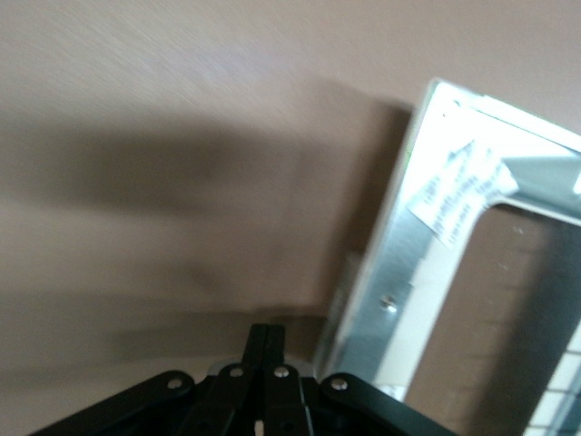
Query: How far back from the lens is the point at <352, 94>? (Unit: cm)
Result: 15.0 centimeters.
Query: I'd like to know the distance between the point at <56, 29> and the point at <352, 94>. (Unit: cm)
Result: 11.0 centimeters.
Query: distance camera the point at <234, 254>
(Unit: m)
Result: 0.154 meters.
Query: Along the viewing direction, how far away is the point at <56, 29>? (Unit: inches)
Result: 4.5 inches.
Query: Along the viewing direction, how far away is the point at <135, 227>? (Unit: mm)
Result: 138 millimeters.
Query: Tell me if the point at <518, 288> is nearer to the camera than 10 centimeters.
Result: No.
